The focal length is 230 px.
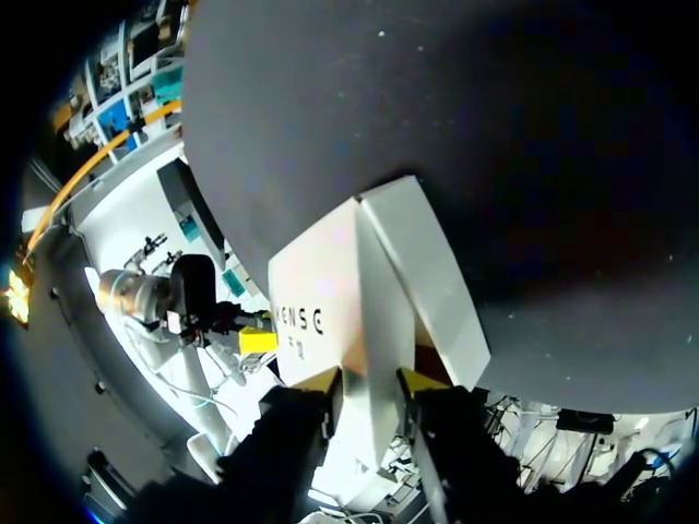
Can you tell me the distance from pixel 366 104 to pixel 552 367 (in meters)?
0.200

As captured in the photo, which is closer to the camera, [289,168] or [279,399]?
[279,399]

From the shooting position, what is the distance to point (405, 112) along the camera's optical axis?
8.8cm

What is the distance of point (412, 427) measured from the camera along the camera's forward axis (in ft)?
0.227

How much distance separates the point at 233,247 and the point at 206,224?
639 millimetres

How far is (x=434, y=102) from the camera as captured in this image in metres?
0.075

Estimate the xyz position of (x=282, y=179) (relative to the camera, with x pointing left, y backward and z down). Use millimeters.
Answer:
(81, -199, -98)

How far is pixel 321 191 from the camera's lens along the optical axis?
170mm

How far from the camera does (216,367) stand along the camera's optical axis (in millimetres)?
1357

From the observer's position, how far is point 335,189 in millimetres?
157

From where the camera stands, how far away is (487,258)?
10.8 cm

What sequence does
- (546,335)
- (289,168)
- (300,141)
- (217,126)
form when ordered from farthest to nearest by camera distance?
(217,126) > (289,168) > (300,141) > (546,335)

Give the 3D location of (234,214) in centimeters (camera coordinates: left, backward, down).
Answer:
(27.1, -40.6, -13.5)

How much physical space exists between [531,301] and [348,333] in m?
0.100

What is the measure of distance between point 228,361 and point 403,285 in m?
1.671

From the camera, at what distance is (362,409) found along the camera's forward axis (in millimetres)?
100

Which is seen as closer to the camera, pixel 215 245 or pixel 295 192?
pixel 295 192

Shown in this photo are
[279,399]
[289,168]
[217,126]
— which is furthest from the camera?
[217,126]

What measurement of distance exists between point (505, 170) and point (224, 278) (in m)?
2.893

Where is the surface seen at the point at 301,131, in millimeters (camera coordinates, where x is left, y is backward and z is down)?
(47, -139, -110)

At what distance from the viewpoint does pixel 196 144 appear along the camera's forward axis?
0.361 m

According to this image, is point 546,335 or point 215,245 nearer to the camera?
point 546,335

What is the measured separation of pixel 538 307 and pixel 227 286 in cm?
289.2
